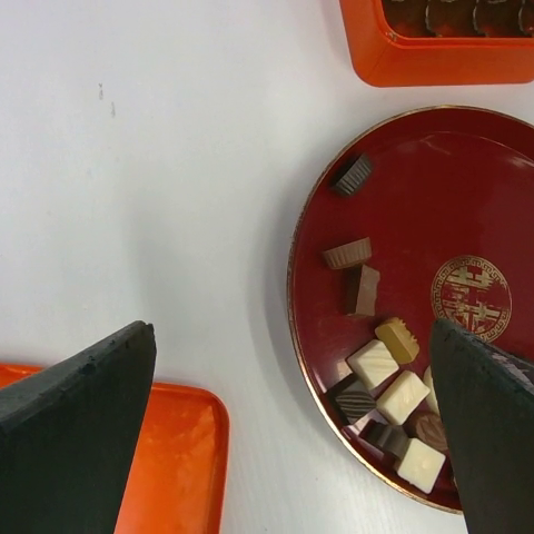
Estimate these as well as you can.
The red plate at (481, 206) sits 29.2 centimeters from the gripper's fingertips.
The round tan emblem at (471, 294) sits 26.0 centimeters from the gripper's fingertips.
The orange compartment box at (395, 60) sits 28.5 centimeters from the gripper's fingertips.
